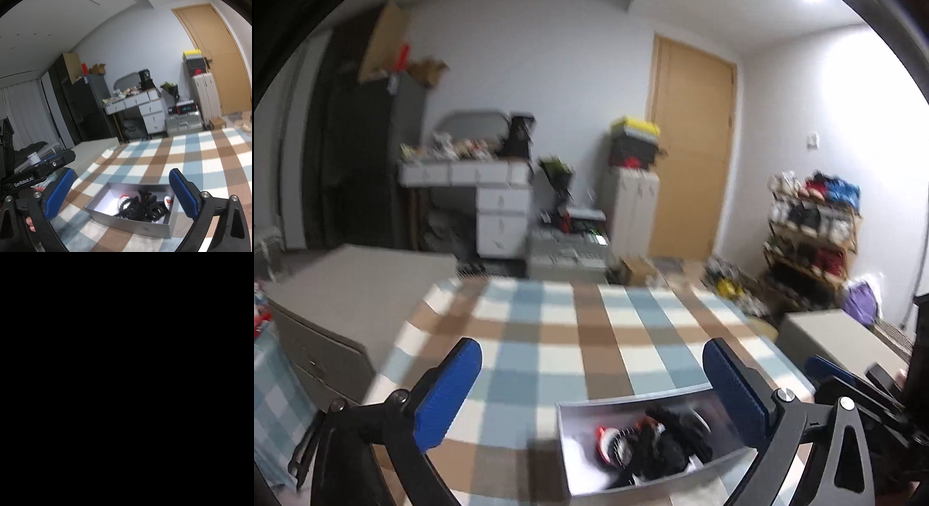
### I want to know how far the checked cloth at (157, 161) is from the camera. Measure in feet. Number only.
1.4

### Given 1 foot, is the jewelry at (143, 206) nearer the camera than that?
Yes

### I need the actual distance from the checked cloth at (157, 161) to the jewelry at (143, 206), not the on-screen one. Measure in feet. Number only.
0.8

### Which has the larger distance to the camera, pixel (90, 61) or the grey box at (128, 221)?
pixel (90, 61)

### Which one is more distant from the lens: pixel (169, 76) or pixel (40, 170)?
pixel (169, 76)

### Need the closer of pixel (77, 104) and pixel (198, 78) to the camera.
pixel (198, 78)

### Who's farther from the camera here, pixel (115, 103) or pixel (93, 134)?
pixel (93, 134)

